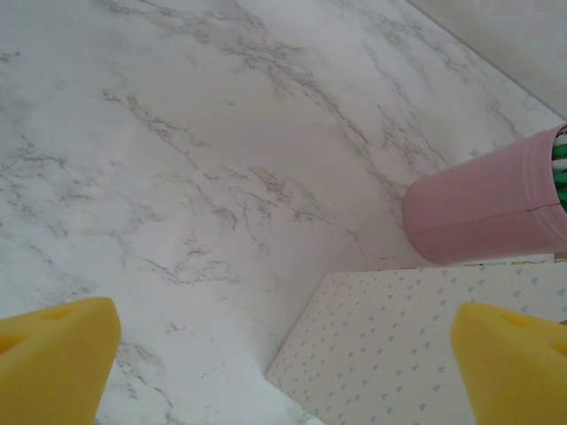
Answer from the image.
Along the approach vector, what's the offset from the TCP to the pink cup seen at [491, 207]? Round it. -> 19 cm
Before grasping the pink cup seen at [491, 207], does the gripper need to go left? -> no
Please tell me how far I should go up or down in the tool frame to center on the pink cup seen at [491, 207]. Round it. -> down by 7 cm
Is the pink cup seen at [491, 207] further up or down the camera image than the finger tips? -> up
